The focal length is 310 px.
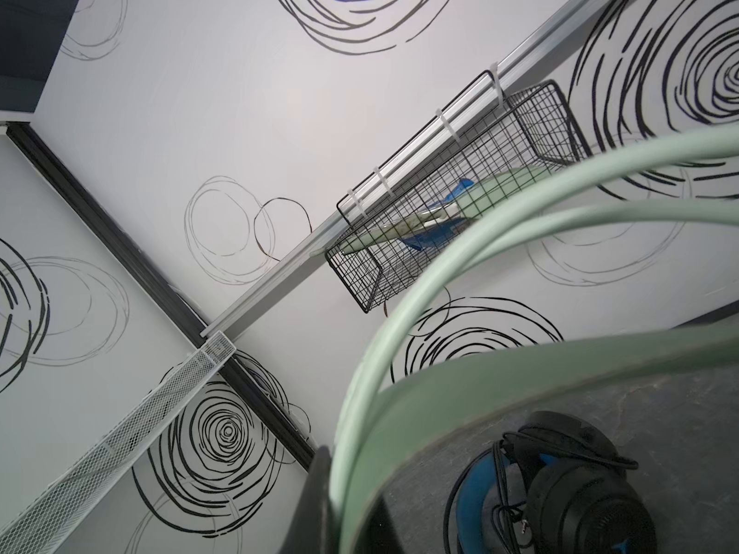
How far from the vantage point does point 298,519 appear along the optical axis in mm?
67

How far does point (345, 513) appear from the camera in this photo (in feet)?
0.22

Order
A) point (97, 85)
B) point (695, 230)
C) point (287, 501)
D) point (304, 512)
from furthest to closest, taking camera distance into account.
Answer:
1. point (287, 501)
2. point (97, 85)
3. point (695, 230)
4. point (304, 512)

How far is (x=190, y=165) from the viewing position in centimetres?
55.0

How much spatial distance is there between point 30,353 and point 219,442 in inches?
13.29

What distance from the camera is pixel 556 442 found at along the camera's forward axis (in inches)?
13.66

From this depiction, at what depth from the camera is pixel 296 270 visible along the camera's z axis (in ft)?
1.97

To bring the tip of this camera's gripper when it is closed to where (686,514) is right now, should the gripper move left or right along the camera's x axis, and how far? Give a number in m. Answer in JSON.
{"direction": "right", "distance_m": 0.311}

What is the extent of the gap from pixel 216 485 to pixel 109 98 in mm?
692

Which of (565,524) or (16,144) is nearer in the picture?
(565,524)

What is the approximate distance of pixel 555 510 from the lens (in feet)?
0.98

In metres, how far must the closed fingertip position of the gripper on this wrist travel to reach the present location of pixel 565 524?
0.31

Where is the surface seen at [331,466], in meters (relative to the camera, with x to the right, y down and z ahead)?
(-0.010, 0.046, 0.079)

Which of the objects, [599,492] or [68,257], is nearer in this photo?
[599,492]

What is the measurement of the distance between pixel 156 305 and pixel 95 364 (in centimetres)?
16.0

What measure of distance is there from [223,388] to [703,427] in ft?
2.46

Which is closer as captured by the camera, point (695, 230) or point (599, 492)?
point (599, 492)

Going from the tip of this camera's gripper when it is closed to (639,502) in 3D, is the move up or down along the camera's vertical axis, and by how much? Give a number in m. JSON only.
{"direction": "down", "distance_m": 0.136}

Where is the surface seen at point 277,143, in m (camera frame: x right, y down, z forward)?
(-0.158, -0.211, 0.513)

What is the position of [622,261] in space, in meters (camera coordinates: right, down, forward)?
(0.372, -0.021, 0.495)

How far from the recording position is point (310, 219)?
0.55 m

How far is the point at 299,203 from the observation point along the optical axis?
54.6 cm

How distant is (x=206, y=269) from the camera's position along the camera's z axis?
62.9 centimetres

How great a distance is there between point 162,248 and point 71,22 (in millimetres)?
377

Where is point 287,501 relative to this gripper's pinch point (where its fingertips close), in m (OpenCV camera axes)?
(-0.169, 0.396, 0.547)

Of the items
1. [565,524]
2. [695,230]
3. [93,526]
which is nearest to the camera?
[565,524]

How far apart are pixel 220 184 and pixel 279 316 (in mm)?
270
